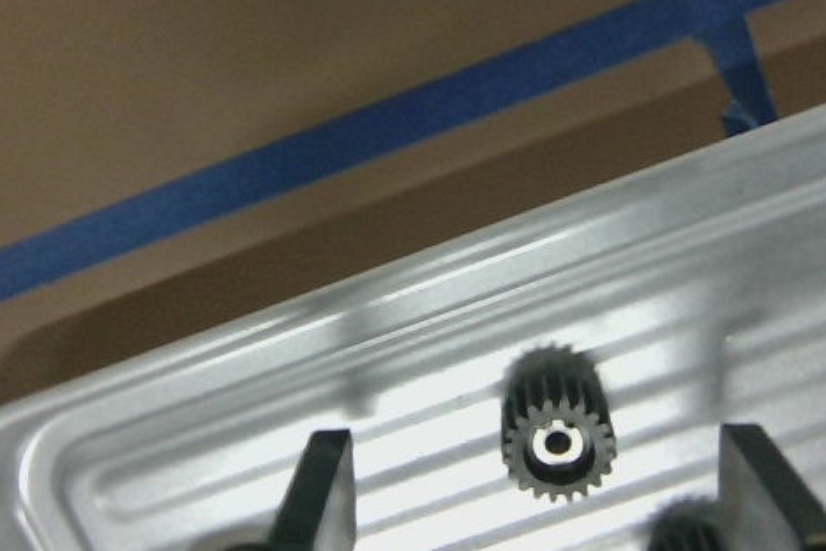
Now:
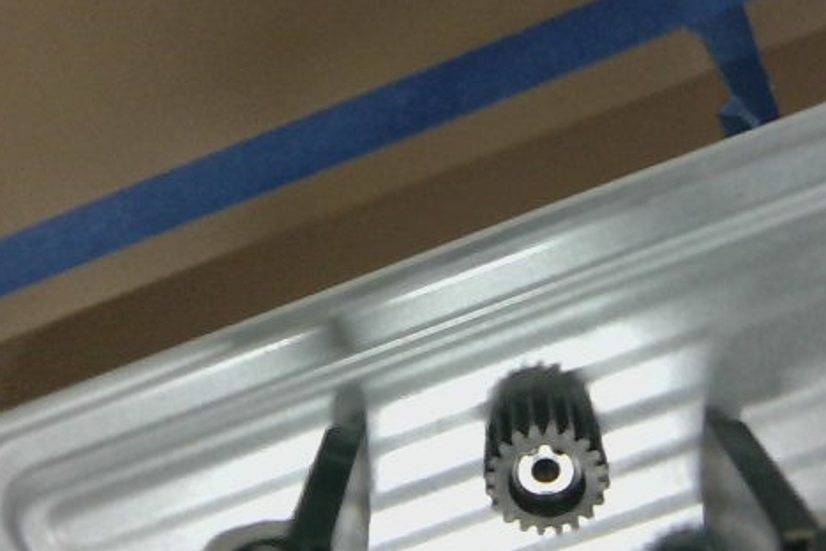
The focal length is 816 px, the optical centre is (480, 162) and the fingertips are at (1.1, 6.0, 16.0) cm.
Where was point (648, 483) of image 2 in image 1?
[652, 456]
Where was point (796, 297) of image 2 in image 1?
[789, 285]
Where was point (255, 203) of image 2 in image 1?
[288, 197]
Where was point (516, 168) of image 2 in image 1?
[531, 165]
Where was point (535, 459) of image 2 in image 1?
[548, 432]
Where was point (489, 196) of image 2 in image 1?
[506, 191]
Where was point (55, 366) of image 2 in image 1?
[107, 342]
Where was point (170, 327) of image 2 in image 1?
[208, 310]
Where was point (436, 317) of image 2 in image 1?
[456, 301]
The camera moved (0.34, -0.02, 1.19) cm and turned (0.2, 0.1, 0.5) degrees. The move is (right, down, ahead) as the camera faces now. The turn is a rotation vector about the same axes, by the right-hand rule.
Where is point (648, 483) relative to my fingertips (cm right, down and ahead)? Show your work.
Match in image 1: (652, 456)
Lens distortion: small
With the camera's turn undone = (652, 456) rotated by (-0.2, -0.1, -0.5) degrees = (653, 458)
Disparity in y = 458 − 483 = -25 px
Pixels from centre = 458 − 162 = 296 px
Depth = (focal length × move down − pixels from centre × move ahead) ÷ disparity = (816 × (-0.02) − 296 × 1.19) ÷ (-25) = (-16.32 − 352.24) ÷ (-25) = -368.56 ÷ (-25) = 14.7 cm
Right of the camera = (x − centre x) × depth ÷ focal length = (648 − 480) × 14.7 ÷ 816 = 3.0 cm
Down from the camera = (y − centre y) × depth ÷ focal length = (483 − 162) × 14.7 ÷ 816 = 5.8 cm
Offset = (right, down, depth) − fingertips = (3.0, 5.8, 14.7) − (1.1, 6.0, 16.0) = (1.9, -0.2, -1.3) cm
Between the fingers? yes
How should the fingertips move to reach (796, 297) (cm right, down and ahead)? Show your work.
Match in image 1: (789, 285)
Lens distortion: small
With the camera's turn undone = (789, 285) rotated by (-0.2, -0.1, -0.5) degrees = (789, 285)
Disparity in y = 285 − 297 = -12 px
Pixels from centre = 285 − 162 = 123 px
Depth = (focal length × move down − pixels from centre × move ahead) ÷ disparity = (816 × (-0.02) − 123 × 1.19) ÷ (-12) = (-16.32 − 146.37) ÷ (-12) = -162.69 ÷ (-12) = 13.6 cm
Right of the camera = (x − centre x) × depth ÷ focal length = (796 − 480) × 13.6 ÷ 816 = 5.3 cm
Down from the camera = (y − centre y) × depth ÷ focal length = (297 − 162) × 13.6 ÷ 816 = 2.2 cm
Offset = (right, down, depth) − fingertips = (5.3, 2.2, 13.6) − (1.1, 6.0, 16.0) = (4.2, -3.8, -2.4) cm
Between the fingers? no
